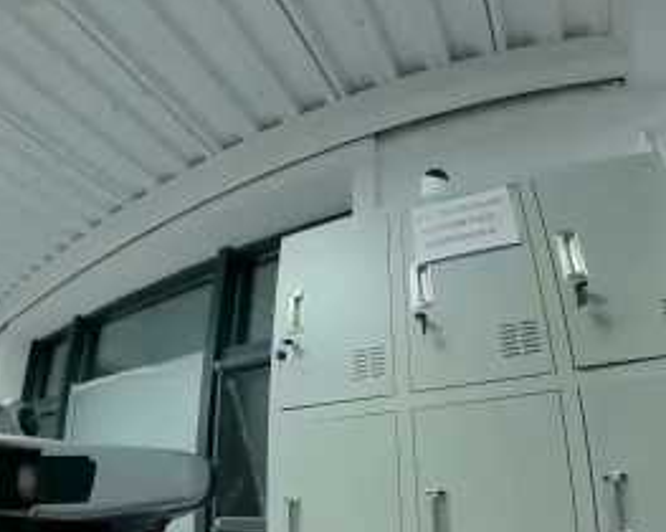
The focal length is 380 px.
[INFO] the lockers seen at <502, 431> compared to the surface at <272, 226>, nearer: The lockers seen at <502, 431>
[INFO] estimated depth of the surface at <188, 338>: 2.35 meters
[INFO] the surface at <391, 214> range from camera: 0.88 meters
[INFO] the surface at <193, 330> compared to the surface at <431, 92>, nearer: The surface at <431, 92>
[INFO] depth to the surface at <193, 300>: 2.49 meters
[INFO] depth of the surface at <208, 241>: 2.33 meters
